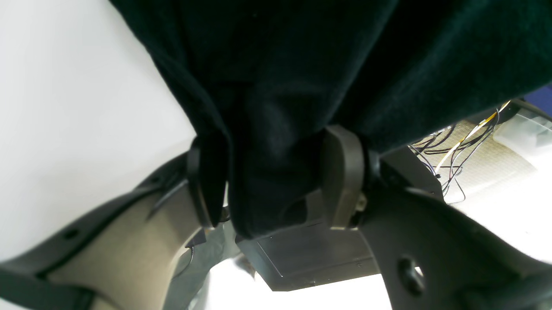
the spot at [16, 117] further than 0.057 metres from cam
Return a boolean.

true

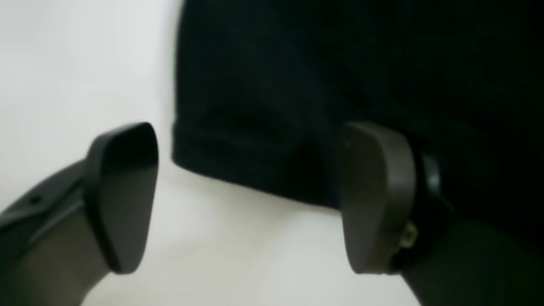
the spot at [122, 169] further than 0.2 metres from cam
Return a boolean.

false

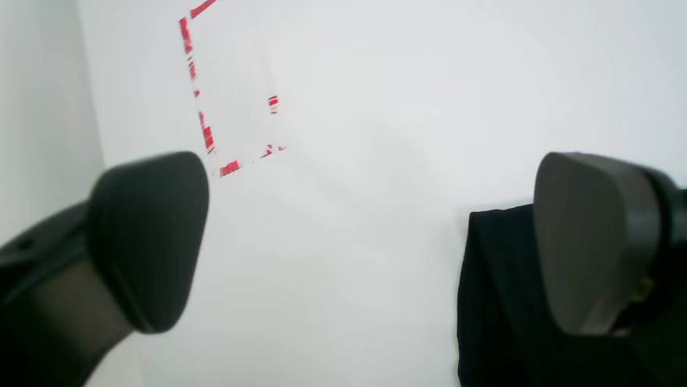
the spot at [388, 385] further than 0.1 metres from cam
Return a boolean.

true

